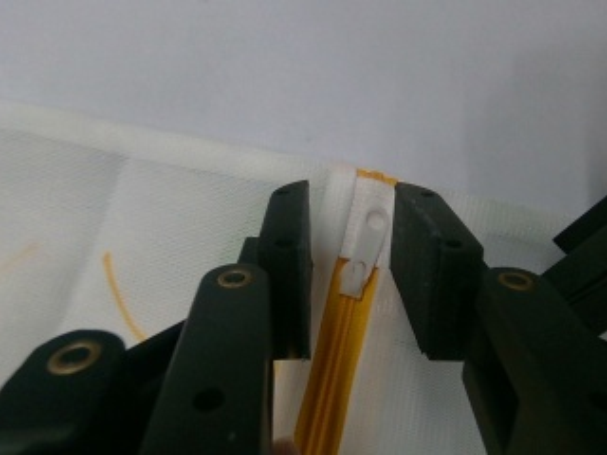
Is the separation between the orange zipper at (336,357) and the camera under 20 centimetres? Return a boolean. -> True
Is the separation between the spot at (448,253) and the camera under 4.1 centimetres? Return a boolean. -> False
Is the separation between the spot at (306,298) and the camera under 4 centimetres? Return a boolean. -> False
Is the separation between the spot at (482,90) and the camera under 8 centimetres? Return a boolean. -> False
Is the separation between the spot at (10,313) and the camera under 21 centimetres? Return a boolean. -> True
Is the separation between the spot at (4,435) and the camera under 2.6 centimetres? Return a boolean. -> False
